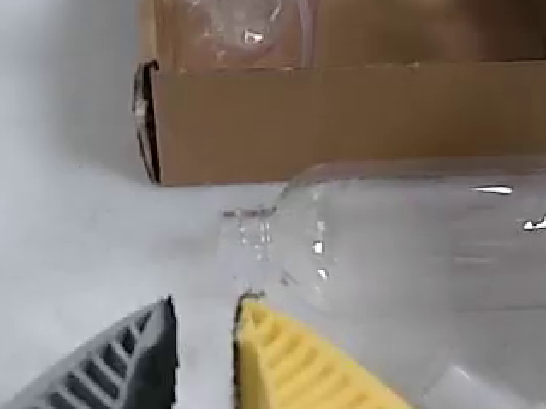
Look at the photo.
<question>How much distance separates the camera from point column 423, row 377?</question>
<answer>The camera is 0.215 m from point column 423, row 377.</answer>
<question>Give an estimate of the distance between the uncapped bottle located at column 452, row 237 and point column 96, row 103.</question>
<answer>Estimated: 0.127 m.</answer>
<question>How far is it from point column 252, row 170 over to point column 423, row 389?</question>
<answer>Best guess: 0.084 m.</answer>
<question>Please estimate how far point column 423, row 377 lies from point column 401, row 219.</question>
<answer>My estimate is 0.048 m.</answer>
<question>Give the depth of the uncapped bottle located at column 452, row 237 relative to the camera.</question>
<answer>That's 0.237 m.</answer>
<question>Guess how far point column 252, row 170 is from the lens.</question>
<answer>0.247 m, roughly.</answer>
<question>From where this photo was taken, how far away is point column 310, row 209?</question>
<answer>Its depth is about 0.240 m.</answer>
